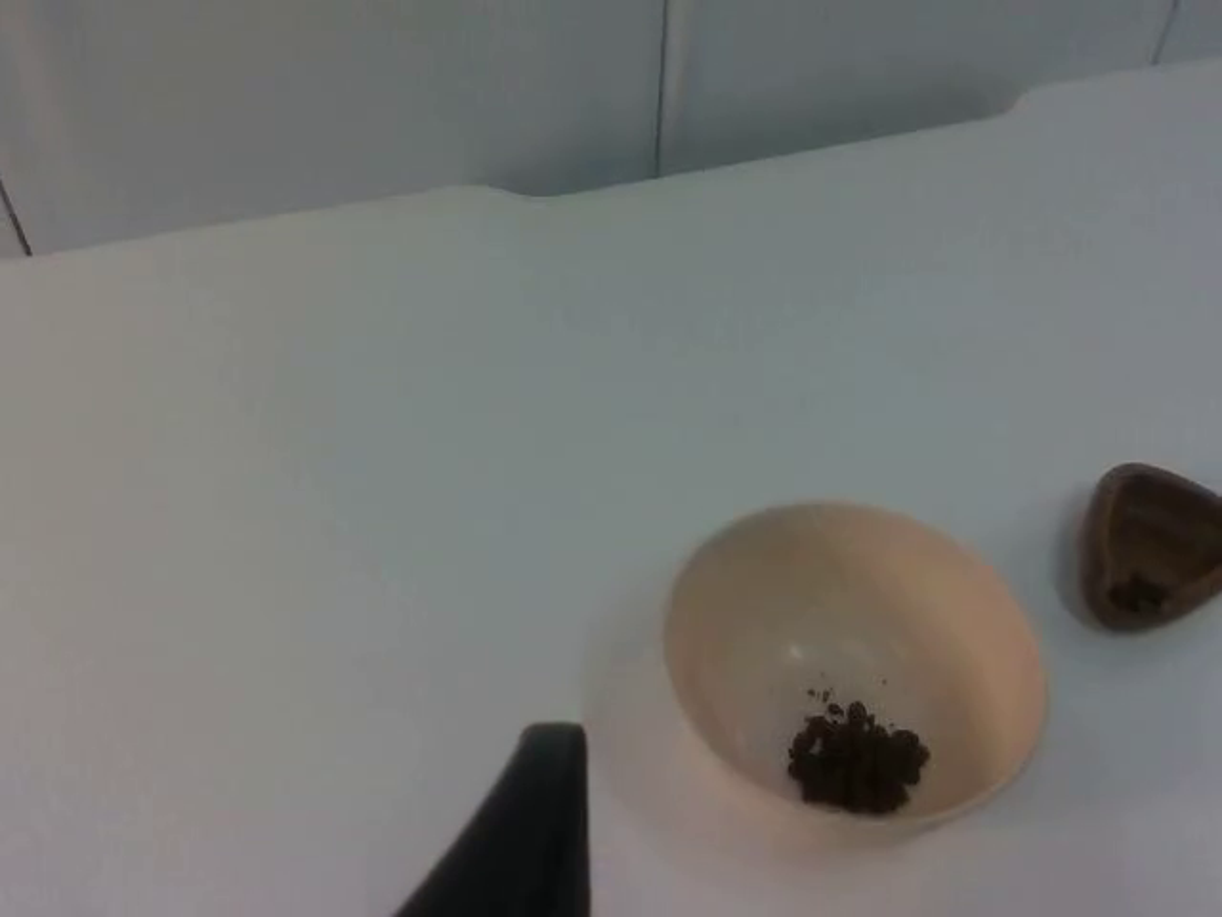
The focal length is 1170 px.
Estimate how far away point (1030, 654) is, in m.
0.446
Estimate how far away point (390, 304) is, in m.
0.671
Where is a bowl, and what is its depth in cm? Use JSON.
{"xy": [856, 665], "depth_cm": 51.1}
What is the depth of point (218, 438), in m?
0.596
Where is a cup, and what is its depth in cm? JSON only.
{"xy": [1146, 570], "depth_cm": 54.7}
